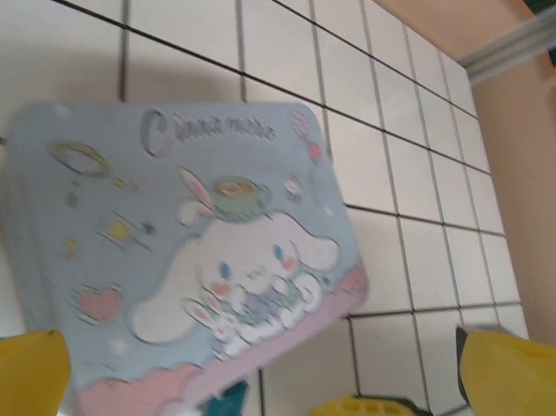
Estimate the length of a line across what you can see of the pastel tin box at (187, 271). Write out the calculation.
Physical span ≈ 12.7 cm
Edge pixels: (133, 103), (225, 387)
Span in pixels = sqrt((225 - 133)^2 + (387 - 103)^2) = 299 px
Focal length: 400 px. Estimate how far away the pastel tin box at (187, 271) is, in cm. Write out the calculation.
Distance = focal length * physical span / span in pixels = 400 * 12.7 / 299 = 17.0 cm
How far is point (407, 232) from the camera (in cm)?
43.0
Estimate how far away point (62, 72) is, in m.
0.23
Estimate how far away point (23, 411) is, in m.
0.08
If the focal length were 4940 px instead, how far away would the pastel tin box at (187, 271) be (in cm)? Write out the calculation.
Distance = focal length * physical span / span in pixels = 4940 * 12.7 / 299 = 209.8 cm
